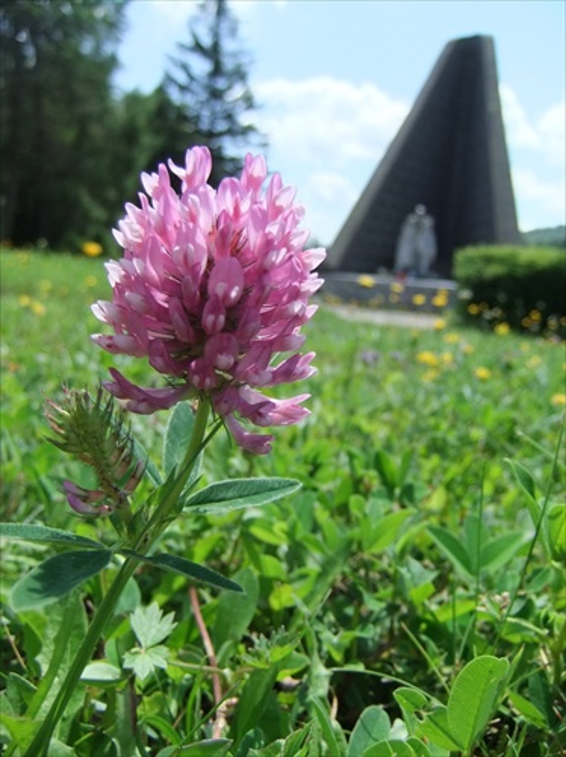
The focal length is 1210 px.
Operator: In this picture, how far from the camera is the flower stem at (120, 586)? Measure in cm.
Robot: The flower stem at (120, 586) has a depth from the camera of 15.2 cm.
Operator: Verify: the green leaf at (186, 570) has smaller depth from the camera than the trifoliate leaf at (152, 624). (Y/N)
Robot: Y
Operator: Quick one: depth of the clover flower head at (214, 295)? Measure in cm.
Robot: The clover flower head at (214, 295) lies at roughly 15.3 cm from the camera.
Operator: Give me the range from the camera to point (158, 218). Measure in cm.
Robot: The estimated depth of point (158, 218) from the camera is 15.7 cm.
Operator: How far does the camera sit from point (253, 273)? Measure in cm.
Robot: Measured from the camera, point (253, 273) is 15.8 cm away.
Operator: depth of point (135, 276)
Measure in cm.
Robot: Measured from the camera, point (135, 276) is 15.6 cm away.
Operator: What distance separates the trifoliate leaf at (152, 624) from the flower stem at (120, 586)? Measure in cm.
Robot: Taking depth into account, the trifoliate leaf at (152, 624) and the flower stem at (120, 586) are 4.2 cm apart.
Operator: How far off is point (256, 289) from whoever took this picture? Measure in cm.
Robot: In this image, the depth of point (256, 289) is roughly 15.5 cm.
